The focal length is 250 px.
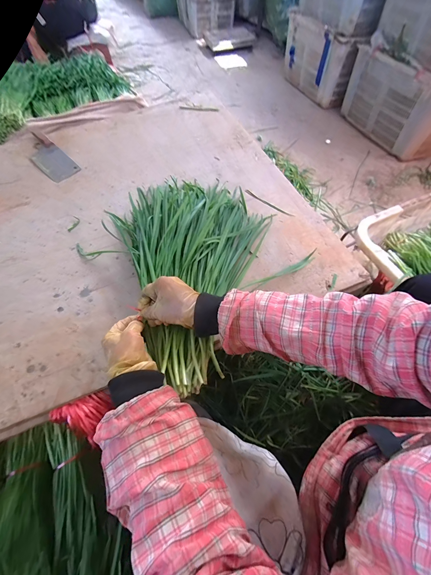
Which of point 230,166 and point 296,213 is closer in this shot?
point 296,213

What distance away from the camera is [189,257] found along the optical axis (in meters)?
0.47

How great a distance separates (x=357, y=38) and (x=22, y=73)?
166.2 cm

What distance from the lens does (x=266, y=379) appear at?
0.66 meters

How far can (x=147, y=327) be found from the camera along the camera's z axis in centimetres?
40.9

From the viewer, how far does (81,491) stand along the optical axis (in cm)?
46.4

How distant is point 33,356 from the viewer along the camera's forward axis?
1.505 feet

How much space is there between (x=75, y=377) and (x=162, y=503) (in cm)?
28.3

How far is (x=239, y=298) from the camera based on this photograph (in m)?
0.33

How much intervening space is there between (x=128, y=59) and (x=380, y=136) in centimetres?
199.6

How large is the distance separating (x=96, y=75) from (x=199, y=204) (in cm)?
132.2

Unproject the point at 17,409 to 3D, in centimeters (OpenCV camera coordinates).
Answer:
(-33.2, 20.4, 41.5)

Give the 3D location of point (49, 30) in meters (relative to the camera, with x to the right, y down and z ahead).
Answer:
(-0.965, -1.499, 1.443)

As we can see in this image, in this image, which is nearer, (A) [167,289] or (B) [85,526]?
(A) [167,289]

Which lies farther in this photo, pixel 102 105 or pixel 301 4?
pixel 301 4

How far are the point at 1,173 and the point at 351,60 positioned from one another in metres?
1.70

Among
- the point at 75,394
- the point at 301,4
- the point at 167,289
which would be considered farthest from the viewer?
the point at 301,4

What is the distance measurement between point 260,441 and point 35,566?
0.47 meters

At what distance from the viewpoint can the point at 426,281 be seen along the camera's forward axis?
18.36 inches

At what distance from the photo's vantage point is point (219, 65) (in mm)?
1919

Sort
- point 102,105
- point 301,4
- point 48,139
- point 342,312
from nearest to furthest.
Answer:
point 342,312, point 48,139, point 102,105, point 301,4

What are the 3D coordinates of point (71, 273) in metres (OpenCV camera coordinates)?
(-0.320, -0.031, 0.549)

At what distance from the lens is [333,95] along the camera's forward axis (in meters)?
1.49
